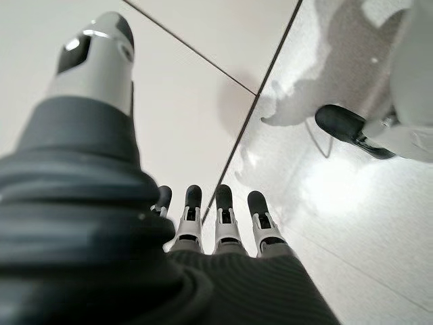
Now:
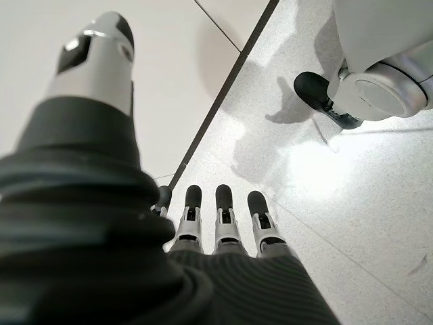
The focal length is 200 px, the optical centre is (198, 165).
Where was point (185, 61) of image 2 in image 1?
[206, 116]
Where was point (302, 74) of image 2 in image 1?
[324, 107]
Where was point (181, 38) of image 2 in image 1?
[203, 98]
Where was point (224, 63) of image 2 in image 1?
[242, 107]
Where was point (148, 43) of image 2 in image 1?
[173, 111]
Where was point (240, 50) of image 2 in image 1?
[257, 94]
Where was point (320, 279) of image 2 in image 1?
out of view
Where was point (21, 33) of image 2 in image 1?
hidden
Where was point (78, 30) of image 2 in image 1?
hidden
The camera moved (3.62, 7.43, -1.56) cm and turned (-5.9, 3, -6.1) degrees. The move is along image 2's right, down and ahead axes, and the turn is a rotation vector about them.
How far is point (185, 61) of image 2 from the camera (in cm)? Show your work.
In image 1: (206, 116)
Lens distortion: small
With the camera's turn undone = (206, 116) rotated by (5.9, -3, 6.1) degrees = (202, 94)
Disparity in y = 94 − 61 = 33 px
Pixels from centre = 94 − 165 = -71 px
Depth = (focal length × move down − pixels from centre × move ahead) ÷ disparity = (200 × 7.43 − (-71) × (-1.56)) ÷ 33 = (1486 − 110.76) ÷ 33 = 1375.24 ÷ 33 = 41.7 cm
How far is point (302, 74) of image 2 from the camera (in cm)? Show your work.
In image 1: (324, 107)
Lens distortion: small
With the camera's turn undone = (324, 107) rotated by (5.9, -3, 6.1) degrees = (320, 100)
Disparity in y = 100 − 74 = 26 px
Pixels from centre = 100 − 165 = -65 px
Depth = (focal length × move down − pixels from centre × move ahead) ÷ disparity = (200 × 7.43 − (-65) × (-1.56)) ÷ 26 = (1486 − 101.4) ÷ 26 = 1384.6 ÷ 26 = 53.3 cm
